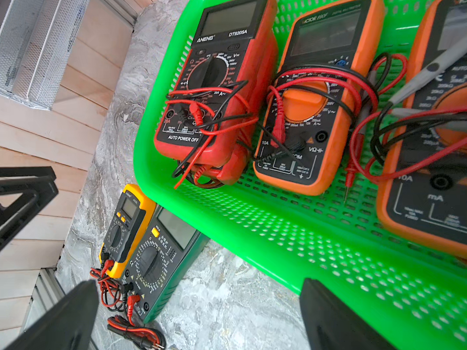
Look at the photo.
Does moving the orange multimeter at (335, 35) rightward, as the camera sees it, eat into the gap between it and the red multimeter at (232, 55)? no
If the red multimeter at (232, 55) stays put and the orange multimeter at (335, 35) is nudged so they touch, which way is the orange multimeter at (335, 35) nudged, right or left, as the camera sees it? left
